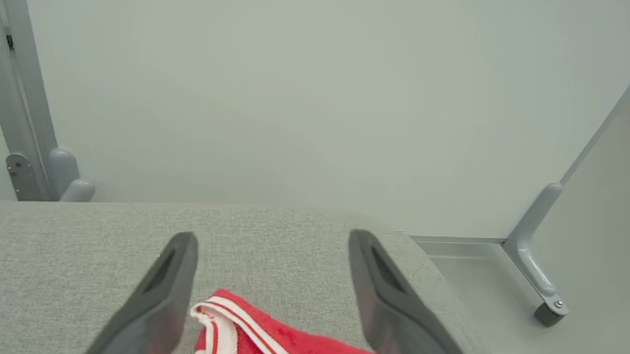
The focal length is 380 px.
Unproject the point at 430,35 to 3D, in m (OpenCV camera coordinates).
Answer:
(0.148, -0.183, 0.541)

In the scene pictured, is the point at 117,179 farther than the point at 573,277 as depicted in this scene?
No

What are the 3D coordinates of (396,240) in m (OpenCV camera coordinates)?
(0.082, 0.065, 0.398)

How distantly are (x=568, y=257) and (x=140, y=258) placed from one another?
1090 millimetres

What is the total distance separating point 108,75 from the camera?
0.465 m

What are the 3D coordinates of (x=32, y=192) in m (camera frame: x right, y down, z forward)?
(-0.436, 0.021, 0.529)

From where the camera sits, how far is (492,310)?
34.04 inches

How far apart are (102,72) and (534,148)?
0.696m

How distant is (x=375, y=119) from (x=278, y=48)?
186 mm

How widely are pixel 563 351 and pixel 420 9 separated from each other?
73.7 cm

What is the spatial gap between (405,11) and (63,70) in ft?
1.435

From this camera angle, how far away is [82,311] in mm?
219

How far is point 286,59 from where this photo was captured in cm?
50.9

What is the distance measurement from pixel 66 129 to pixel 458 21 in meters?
0.549

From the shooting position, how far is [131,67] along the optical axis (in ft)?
1.526

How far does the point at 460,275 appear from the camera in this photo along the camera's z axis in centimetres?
93.2

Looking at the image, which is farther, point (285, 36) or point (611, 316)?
point (611, 316)

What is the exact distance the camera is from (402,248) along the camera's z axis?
1.270 feet

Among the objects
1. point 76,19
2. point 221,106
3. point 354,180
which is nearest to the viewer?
point 76,19

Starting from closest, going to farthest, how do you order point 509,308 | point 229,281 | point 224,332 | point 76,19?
point 224,332
point 229,281
point 76,19
point 509,308

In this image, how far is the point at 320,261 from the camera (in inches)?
12.81

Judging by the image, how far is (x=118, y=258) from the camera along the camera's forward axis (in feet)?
0.865
